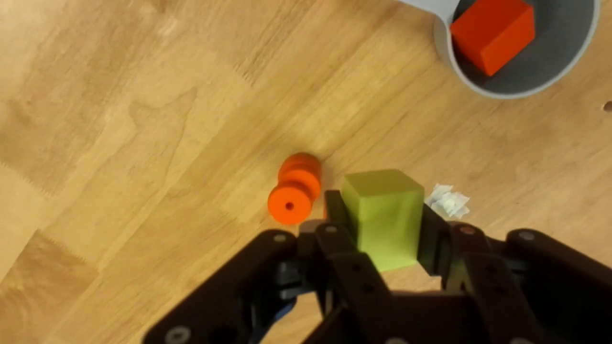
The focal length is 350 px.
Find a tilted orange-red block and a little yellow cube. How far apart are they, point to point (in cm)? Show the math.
Tilted orange-red block: at (495, 30), depth ≈ 19.6 cm
Little yellow cube: at (391, 225), depth ≈ 14.2 cm
Gap in the image plane ≈ 12.3 cm
Depth gap = 19.6 − 14.2 = 5.4 cm
Straight-line distance = √(gap in the image plane² + depth gap²) = √(12.3² + 5.4²) = 13.4 cm
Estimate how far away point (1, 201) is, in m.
0.350
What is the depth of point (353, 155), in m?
0.313
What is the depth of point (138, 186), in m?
0.336
